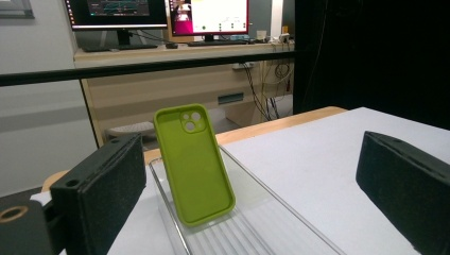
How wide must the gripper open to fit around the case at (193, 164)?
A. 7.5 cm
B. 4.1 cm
A
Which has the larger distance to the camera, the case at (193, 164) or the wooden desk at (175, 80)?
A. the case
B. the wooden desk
B
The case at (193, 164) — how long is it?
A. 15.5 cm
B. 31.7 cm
A
